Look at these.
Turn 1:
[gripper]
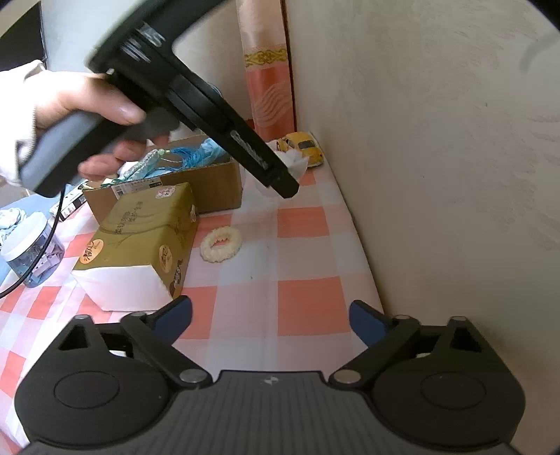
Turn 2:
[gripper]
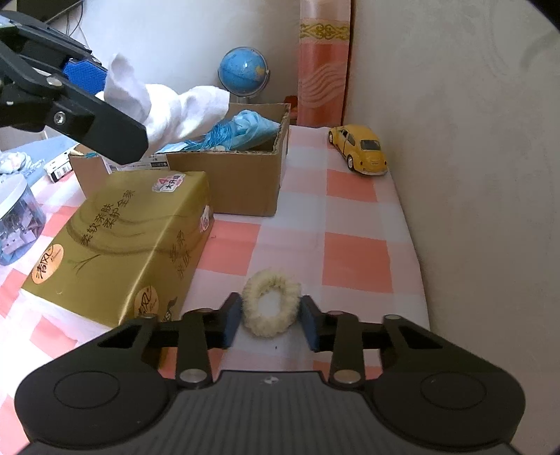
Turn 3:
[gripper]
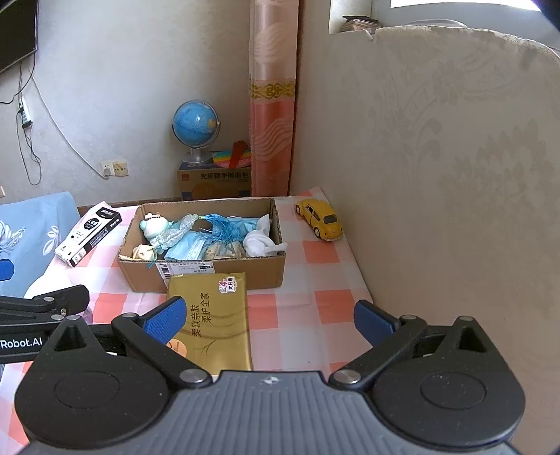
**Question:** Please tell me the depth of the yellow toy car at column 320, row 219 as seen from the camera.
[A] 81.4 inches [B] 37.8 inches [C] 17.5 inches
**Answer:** C

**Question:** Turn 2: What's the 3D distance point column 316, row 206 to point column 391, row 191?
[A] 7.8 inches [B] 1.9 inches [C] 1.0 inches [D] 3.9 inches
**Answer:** D

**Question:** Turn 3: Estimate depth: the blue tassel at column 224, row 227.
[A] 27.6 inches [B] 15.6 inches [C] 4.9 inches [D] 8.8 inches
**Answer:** B

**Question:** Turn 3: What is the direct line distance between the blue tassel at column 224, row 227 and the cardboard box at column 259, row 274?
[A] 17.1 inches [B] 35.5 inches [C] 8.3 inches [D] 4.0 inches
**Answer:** D

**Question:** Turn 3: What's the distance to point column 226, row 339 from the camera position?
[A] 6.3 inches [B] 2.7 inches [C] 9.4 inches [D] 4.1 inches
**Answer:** C

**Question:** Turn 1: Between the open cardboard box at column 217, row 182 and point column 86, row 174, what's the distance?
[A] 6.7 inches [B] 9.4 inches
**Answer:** A

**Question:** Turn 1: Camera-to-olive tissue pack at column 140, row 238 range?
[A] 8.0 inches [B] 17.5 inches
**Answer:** A

